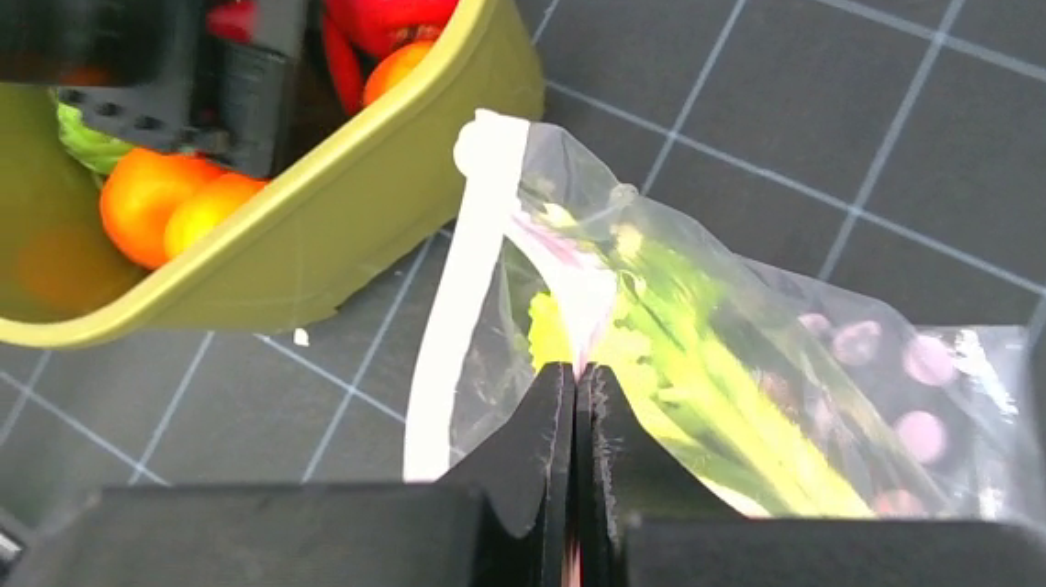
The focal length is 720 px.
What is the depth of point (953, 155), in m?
0.379
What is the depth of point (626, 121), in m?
0.416
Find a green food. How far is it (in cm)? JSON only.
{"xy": [96, 149], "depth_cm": 37.5}
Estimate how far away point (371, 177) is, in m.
0.292
